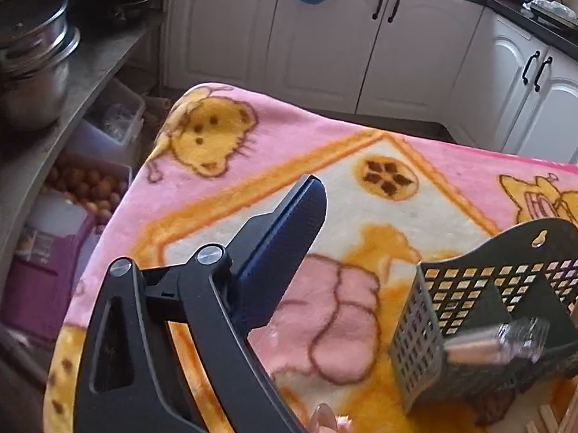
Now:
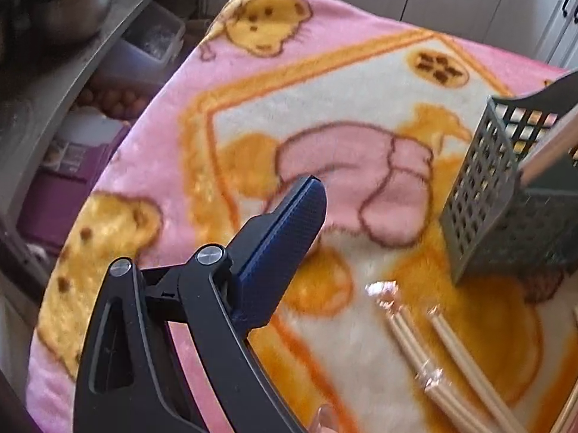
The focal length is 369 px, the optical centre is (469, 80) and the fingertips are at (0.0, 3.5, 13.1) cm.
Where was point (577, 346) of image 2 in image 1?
out of view
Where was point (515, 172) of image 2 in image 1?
[440, 351]
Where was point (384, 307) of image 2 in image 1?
out of view
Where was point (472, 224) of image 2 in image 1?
[417, 365]
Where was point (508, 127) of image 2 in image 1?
[439, 295]
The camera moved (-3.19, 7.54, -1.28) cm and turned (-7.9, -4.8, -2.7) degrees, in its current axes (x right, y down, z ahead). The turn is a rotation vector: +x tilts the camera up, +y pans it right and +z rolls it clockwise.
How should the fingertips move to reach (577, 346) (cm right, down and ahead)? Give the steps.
In image 1: out of view, so can't triangulate
Depth by eye ≈ 21.7 cm
Right of the camera ≈ 8.2 cm
Down from the camera ≈ 20.2 cm
From the fingertips = (right, down, depth) - fingertips = (8.2, 20.2, 21.7) - (0.0, 3.5, 13.1) = (8.2, 16.7, 8.6) cm
Would closing now pinch that exact spot? no
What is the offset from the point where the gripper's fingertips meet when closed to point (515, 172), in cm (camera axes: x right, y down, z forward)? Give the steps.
In image 1: (440, 351)
Lens distortion: too large to triangulate
Depth by eye ≈ 19.4 cm
Right of the camera ≈ 2.5 cm
Down from the camera ≈ 5.0 cm
From the fingertips = (right, down, depth) - fingertips = (2.5, 5.0, 19.4) - (0.0, 3.5, 13.1) = (2.5, 1.5, 6.3) cm
Would closing now pinch that exact spot? no
